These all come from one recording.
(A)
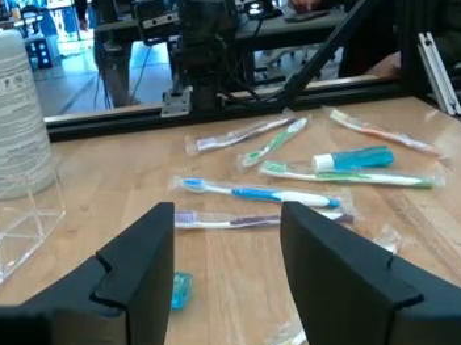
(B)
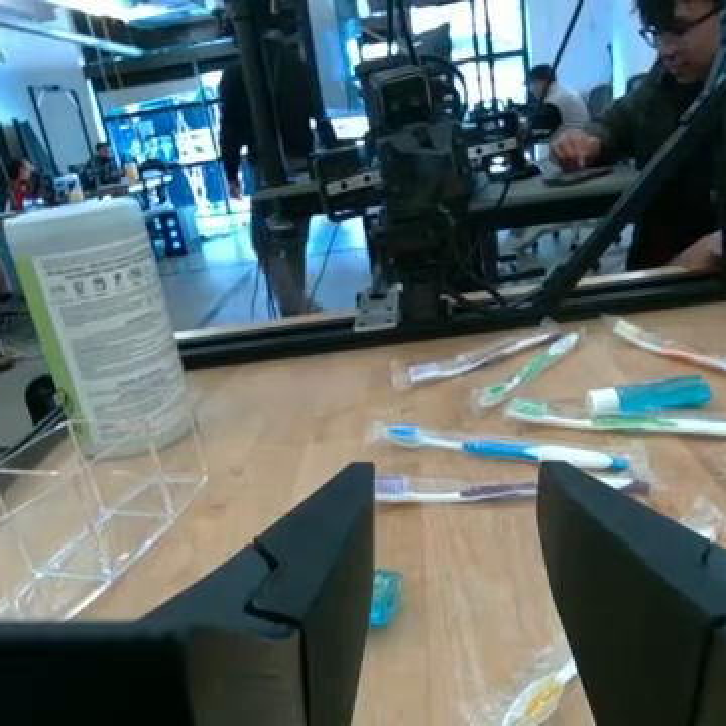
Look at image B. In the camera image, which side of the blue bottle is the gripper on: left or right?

left

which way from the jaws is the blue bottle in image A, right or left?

right

